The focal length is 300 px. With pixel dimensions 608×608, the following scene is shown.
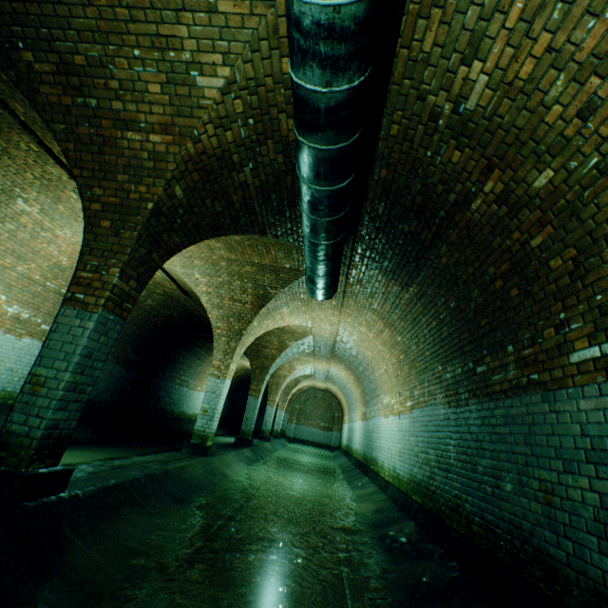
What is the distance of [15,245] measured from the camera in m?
6.63

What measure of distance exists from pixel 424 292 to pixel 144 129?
4628mm

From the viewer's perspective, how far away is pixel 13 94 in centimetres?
390

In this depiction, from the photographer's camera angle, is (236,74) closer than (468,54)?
No

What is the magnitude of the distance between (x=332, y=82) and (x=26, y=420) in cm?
406

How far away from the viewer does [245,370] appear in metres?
23.5

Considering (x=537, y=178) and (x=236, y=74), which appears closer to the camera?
(x=537, y=178)

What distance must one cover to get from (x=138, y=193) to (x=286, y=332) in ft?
28.6

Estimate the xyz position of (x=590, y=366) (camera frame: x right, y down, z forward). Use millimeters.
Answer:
(2199, 478, 2334)

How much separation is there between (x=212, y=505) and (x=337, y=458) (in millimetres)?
14241

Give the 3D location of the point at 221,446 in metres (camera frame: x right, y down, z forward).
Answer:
(-2.71, 4.69, 10.03)

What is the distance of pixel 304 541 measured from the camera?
456cm

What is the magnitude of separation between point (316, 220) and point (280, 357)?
994 cm

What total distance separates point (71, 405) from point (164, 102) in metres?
3.35

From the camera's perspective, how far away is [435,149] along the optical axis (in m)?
3.35

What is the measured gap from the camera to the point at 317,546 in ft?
14.7

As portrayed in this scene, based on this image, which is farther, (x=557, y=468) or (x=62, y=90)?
(x=62, y=90)

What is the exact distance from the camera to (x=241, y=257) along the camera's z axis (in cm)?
702

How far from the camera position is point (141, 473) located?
453cm

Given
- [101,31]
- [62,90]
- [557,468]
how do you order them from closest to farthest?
[557,468] < [101,31] < [62,90]

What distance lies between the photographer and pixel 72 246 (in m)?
7.40

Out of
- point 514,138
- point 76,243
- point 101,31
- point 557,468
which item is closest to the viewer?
point 557,468

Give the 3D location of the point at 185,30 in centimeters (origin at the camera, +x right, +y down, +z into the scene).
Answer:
(-110, -255, 284)
